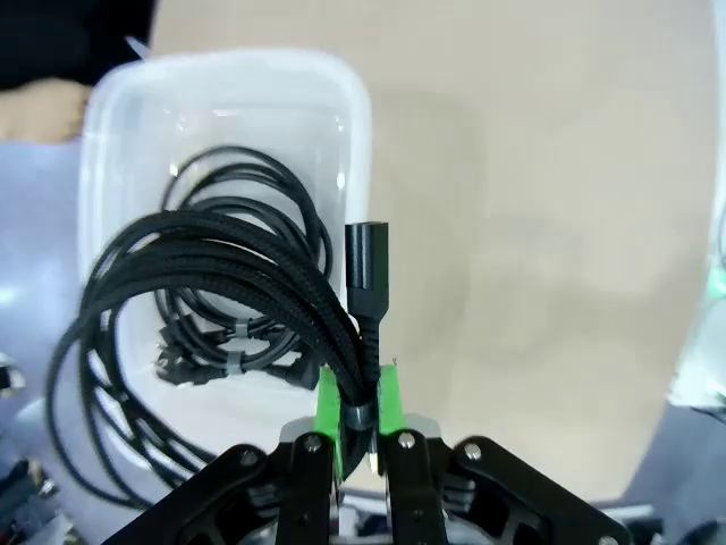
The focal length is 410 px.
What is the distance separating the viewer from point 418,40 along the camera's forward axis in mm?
312

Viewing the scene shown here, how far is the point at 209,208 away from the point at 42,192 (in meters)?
1.211

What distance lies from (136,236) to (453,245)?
0.887 ft

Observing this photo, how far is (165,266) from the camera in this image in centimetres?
12.5

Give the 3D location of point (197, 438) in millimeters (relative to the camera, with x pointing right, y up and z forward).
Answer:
(-156, -151, 348)

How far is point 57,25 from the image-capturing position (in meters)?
0.331

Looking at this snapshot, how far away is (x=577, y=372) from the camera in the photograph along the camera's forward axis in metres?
0.365

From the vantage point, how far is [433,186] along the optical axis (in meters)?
0.341

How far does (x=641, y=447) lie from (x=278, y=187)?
48.8 cm

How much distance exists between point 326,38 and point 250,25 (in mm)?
76

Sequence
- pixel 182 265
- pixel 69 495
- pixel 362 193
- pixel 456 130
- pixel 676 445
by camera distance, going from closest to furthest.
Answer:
1. pixel 182 265
2. pixel 362 193
3. pixel 456 130
4. pixel 676 445
5. pixel 69 495

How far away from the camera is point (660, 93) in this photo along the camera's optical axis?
0.292 metres

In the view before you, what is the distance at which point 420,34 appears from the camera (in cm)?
31.0

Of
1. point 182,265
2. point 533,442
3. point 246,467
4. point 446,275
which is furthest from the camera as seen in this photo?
point 533,442

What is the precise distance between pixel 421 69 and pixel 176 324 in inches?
12.07

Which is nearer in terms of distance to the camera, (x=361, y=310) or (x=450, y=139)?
(x=361, y=310)

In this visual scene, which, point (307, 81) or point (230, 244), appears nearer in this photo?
point (230, 244)

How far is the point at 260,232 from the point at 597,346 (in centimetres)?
35.9

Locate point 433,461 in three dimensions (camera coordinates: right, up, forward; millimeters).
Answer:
(19, -48, 100)

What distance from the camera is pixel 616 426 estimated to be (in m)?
0.375

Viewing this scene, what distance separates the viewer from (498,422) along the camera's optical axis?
38.6 centimetres

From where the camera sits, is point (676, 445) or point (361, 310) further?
point (676, 445)

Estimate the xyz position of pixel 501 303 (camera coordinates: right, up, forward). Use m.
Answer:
(0.126, -0.022, 0.358)
